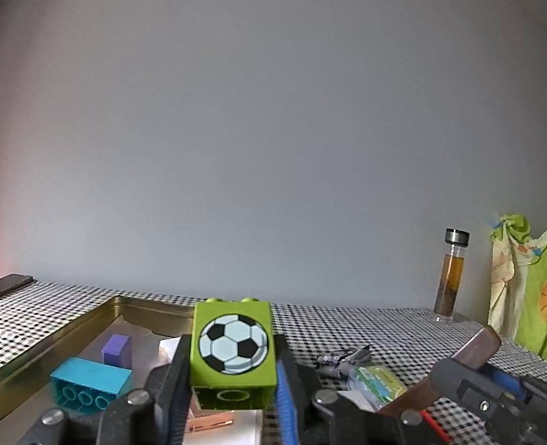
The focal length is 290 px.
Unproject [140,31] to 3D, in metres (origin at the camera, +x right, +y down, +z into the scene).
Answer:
(-0.281, -0.467, 0.511)

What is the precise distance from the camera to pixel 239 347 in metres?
0.096

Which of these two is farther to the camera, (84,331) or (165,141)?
(165,141)

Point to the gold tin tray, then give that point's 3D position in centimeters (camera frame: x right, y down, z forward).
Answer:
[6,384], at (-19.4, 11.1, 11.4)

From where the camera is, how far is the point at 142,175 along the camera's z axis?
527 mm

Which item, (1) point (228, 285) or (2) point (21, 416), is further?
(1) point (228, 285)

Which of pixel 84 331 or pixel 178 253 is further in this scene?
pixel 178 253

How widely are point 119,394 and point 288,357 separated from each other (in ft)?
0.490

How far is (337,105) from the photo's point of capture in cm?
59.7

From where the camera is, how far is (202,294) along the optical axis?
1.814 feet

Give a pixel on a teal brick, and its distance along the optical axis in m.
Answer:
(90, 380), 0.158 m

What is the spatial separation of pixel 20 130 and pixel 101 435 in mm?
748

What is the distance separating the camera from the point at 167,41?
52.4cm

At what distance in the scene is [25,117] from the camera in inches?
18.22

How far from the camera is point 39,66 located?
0.462 m

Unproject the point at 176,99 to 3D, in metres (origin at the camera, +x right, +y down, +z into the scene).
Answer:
(-0.189, -0.263, 0.535)

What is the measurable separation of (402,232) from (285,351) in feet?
2.024

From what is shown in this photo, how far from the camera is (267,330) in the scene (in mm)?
104

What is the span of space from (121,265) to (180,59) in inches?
18.32

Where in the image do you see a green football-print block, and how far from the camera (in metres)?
(232,354), 0.093 metres
